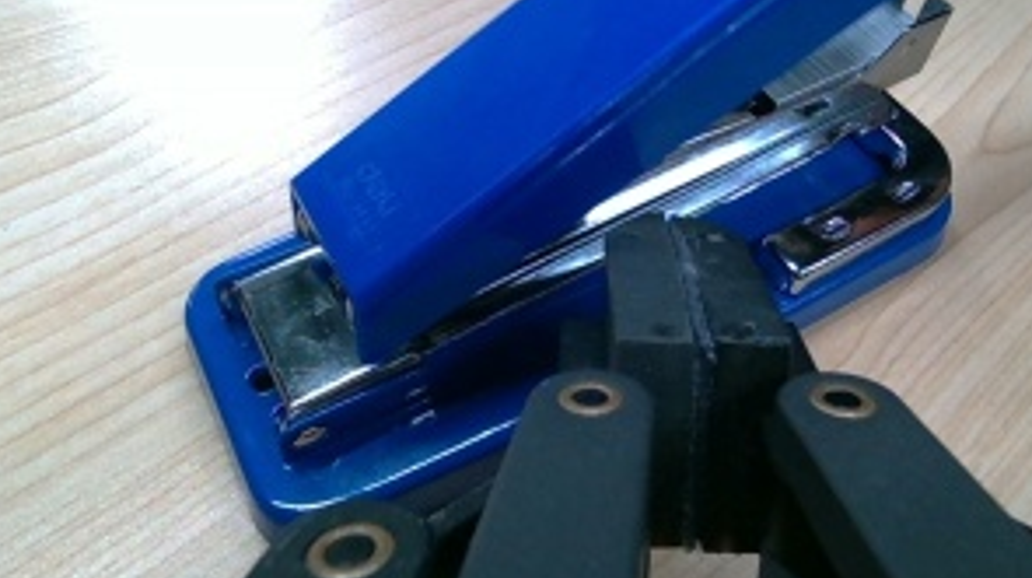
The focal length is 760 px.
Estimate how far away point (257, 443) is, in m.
0.103
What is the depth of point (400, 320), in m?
0.099
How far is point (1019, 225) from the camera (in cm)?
15.5
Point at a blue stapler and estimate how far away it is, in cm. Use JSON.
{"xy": [666, 89], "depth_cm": 9.4}
